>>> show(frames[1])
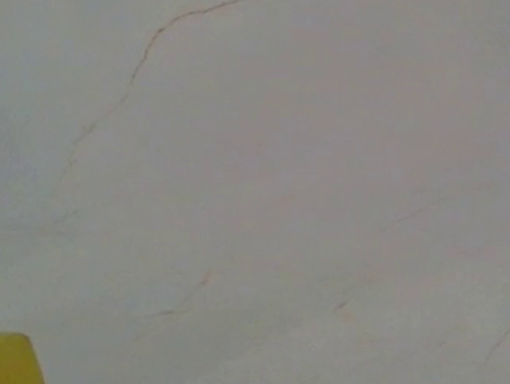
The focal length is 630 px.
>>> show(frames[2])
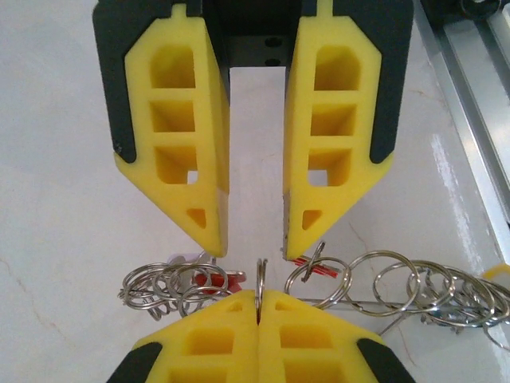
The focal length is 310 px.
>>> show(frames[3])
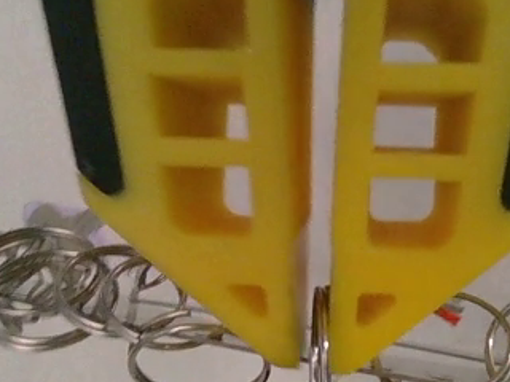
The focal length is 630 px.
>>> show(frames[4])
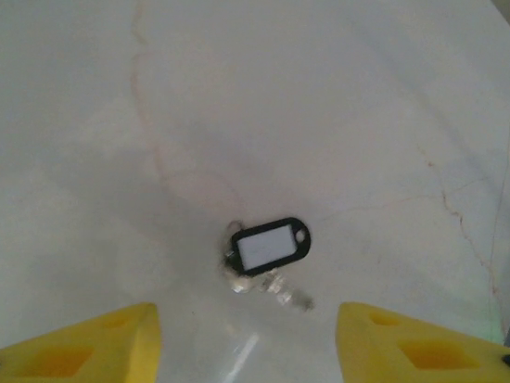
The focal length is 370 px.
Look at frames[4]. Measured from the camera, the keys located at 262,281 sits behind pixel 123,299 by 2.8 cm.
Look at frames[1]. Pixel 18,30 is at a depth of 25.3 cm.
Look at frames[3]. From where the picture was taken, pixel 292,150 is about 7.6 cm away.
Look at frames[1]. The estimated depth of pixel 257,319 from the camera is 19.0 cm.
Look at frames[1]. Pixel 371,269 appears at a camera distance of 19.2 cm.
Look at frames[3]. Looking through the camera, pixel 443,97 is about 7.0 cm away.
